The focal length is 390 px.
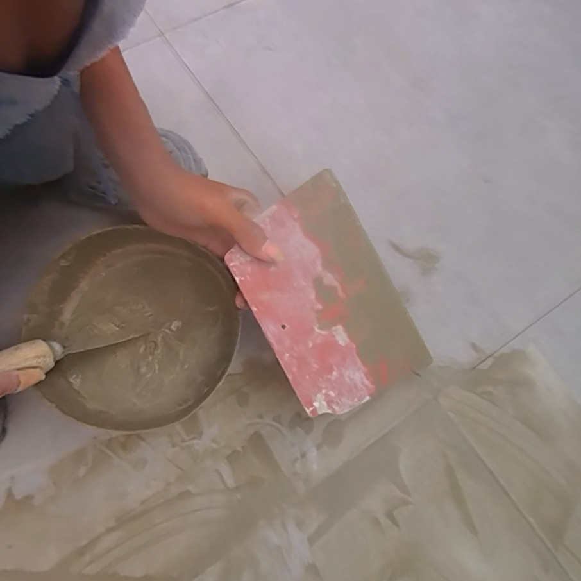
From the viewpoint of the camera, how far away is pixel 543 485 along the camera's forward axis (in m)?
0.374

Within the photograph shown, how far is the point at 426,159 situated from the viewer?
49.9 cm

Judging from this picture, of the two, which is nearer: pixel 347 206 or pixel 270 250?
pixel 270 250

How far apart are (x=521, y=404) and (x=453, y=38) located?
52.5 cm

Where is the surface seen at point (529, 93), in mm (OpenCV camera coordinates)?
(331, -273, 541)

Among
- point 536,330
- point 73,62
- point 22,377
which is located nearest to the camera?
point 73,62

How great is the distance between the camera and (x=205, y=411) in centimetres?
38.7

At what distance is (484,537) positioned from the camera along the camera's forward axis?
0.357 m

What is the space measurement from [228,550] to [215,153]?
43.2 centimetres

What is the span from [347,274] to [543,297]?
242 millimetres

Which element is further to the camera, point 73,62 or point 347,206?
point 347,206

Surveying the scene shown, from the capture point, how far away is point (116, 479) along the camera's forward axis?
0.363 m

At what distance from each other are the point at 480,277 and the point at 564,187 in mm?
175

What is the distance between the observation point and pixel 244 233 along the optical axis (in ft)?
1.006

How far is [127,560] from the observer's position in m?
0.343

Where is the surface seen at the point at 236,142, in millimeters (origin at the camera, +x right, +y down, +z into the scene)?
(-68, -189, 497)

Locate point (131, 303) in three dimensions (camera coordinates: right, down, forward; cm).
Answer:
(-16.3, 1.4, 40.1)

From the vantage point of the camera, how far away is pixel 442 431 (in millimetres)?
388

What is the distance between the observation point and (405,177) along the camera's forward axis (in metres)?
0.486

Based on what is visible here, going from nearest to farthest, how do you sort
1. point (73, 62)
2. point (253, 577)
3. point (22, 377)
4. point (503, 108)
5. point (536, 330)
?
point (73, 62)
point (22, 377)
point (253, 577)
point (536, 330)
point (503, 108)

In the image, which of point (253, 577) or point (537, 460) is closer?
point (253, 577)

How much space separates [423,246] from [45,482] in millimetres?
455

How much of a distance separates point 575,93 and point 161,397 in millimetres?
664
